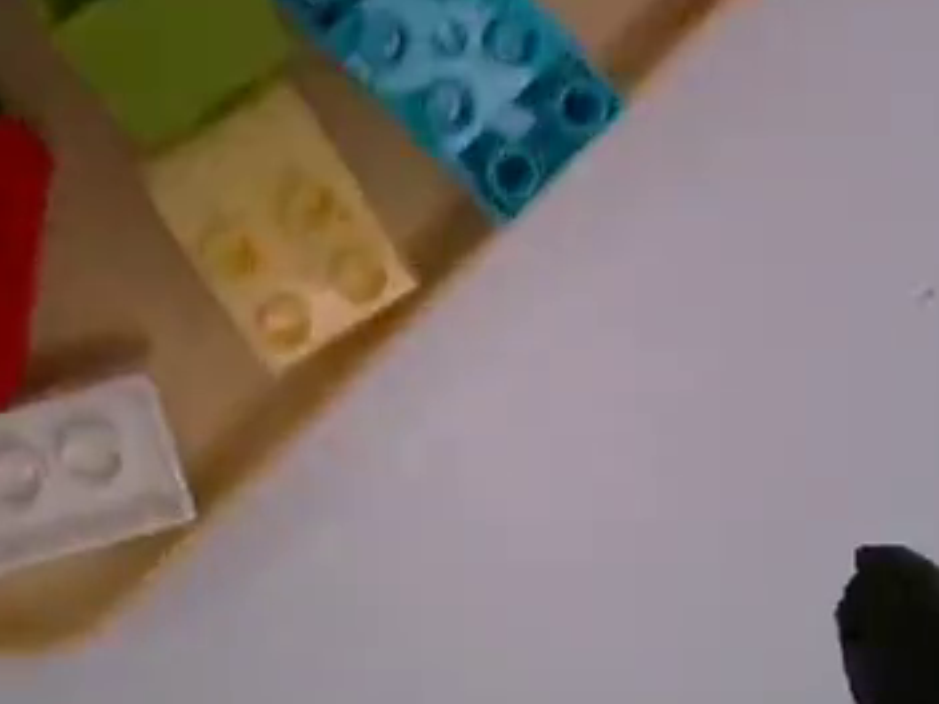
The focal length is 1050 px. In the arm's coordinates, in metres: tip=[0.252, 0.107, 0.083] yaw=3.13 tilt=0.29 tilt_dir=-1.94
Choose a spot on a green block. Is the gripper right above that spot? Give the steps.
Green block: pixel (164, 22)
Going straight down, the gripper lands at: (305, 324)
Offset right in the picture: about -0.023 m
Offset up in the picture: about 0.054 m
Picture right, in the arm's axes = (cos(yaw), sin(yaw)) = (cos(3.13), sin(3.13)) = (-1.000, 0.012)
Picture up, in the arm's axes = (-sin(yaw), cos(yaw)) = (-0.012, -1.000)
Move = offset right * picture right + offset up * picture up = -0.023 * (-1.000, 0.012) + 0.054 * (-0.012, -1.000) = (0.022, -0.054) m
New position = tip + move = (0.252, 0.107) + (0.022, -0.054) = (0.274, 0.053) m
Length of the move = sqrt(0.022^2 + (-0.054)^2) = 0.058 m
Lined up (within 0.02 m)? 0.058 >= 0.02, so no
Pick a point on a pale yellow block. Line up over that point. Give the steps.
Pale yellow block: pixel (278, 225)
Going straight down, the gripper lands at: (305, 324)
Offset right in the picture: about -0.004 m
Offset up in the picture: about 0.019 m
Picture right, in the arm's axes = (cos(yaw), sin(yaw)) = (cos(3.13), sin(3.13)) = (-1.000, 0.012)
Picture up, in the arm's axes = (-sin(yaw), cos(yaw)) = (-0.012, -1.000)
Move = offset right * picture right + offset up * picture up = -0.004 * (-1.000, 0.012) + 0.019 * (-0.012, -1.000) = (0.004, -0.019) m
New position = tip + move = (0.252, 0.107) + (0.004, -0.019) = (0.256, 0.088) m
Length of the move = sqrt(0.004^2 + (-0.019)^2) = 0.019 m
Already lined up (within 0.02 m)? 0.019 < 0.02, so yes
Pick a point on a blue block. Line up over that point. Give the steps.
Blue block: pixel (444, 33)
Going straight down, the gripper lands at: (305, 324)
Offset right in the picture: about 0.024 m
Offset up in the picture: about 0.052 m
Picture right, in the arm's axes = (cos(yaw), sin(yaw)) = (cos(3.13), sin(3.13)) = (-1.000, 0.012)
Picture up, in the arm's axes = (-sin(yaw), cos(yaw)) = (-0.012, -1.000)
Move = offset right * picture right + offset up * picture up = 0.024 * (-1.000, 0.012) + 0.052 * (-0.012, -1.000) = (-0.025, -0.052) m
New position = tip + move = (0.252, 0.107) + (-0.025, -0.052) = (0.227, 0.055) m
Length of the move = sqrt((-0.025)^2 + (-0.052)^2) = 0.058 m
Already lined up (within 0.02 m)? 0.058 >= 0.02, so no
